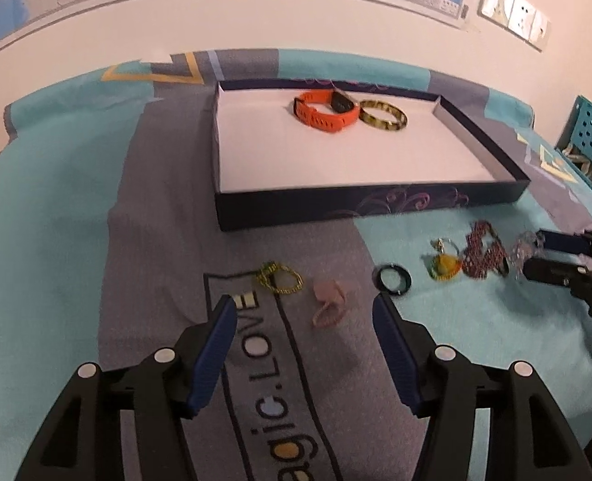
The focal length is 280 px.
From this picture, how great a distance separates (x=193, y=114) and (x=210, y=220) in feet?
0.498

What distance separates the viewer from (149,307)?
13.6 cm

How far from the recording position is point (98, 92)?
0.888 ft

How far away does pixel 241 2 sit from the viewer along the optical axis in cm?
25.8

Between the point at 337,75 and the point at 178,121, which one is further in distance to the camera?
the point at 337,75

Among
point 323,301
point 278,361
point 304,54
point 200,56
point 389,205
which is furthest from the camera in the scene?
point 304,54

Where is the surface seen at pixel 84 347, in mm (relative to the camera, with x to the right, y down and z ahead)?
(-114, 59, 114)

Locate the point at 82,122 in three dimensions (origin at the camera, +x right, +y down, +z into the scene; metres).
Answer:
(-0.270, -0.143, 0.256)

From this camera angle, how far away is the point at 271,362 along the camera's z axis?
0.128 meters

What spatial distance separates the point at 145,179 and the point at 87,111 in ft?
0.735

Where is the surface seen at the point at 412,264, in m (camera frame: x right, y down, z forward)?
(0.075, 0.016, 0.173)

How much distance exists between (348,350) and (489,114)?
0.576m

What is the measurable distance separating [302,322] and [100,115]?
34.2 cm

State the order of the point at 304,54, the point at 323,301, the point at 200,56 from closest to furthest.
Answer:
the point at 323,301 → the point at 200,56 → the point at 304,54

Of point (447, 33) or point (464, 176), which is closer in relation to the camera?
point (464, 176)

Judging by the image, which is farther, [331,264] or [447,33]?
[447,33]

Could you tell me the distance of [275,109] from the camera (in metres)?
0.279

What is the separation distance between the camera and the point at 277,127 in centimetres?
25.7

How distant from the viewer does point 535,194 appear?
0.254m

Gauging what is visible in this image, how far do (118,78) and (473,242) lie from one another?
43.5 centimetres

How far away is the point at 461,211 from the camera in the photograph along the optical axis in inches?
8.39

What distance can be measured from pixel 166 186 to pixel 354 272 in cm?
14.6

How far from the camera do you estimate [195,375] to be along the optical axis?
0.070 m
